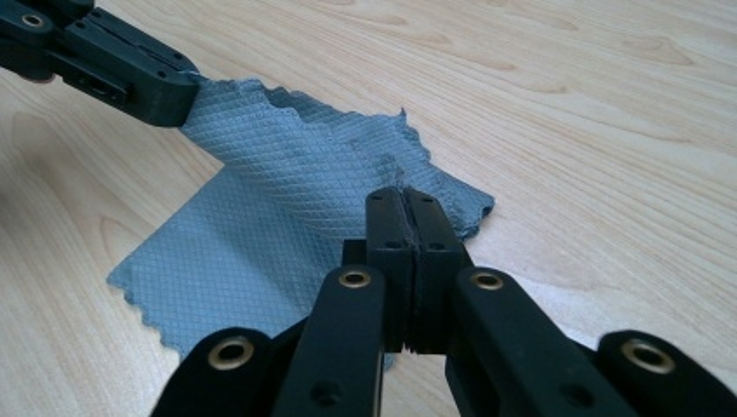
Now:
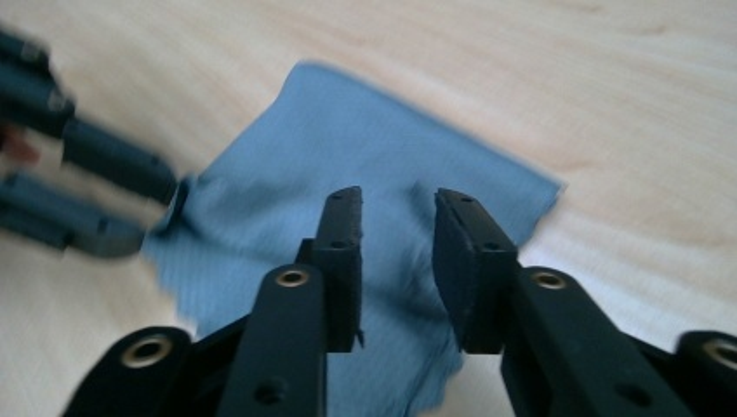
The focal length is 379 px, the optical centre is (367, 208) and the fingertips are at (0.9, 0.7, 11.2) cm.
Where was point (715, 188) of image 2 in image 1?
[595, 236]
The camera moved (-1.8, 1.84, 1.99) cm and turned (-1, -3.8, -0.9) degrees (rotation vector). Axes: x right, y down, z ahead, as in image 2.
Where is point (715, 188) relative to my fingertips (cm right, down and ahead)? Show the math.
Match in image 1: (595, 236)
Lens distortion: small
With the camera's turn undone = (595, 236) rotated by (1, 3.8, 0.9) degrees = (630, 234)
Disparity in x = 630 − 715 = -85 px
Pixels from centre = 630 − 367 = 263 px
Depth = (focal length × move right − pixels from centre × move ahead) ÷ disparity = (379 × (-1.8) − 263 × 1.99) ÷ (-85) = (-682.2 − 523.37) ÷ (-85) = -1205.57 ÷ (-85) = 14.2 cm
Right of the camera ≈ 13.2 cm
Down from the camera ≈ -0.7 cm
Offset = (right, down, depth) − fingertips = (13.2, -0.7, 14.2) − (0.9, 0.7, 11.2) = (12.3, -1.4, 3.0) cm
Would closing now pinch that exact spot? no
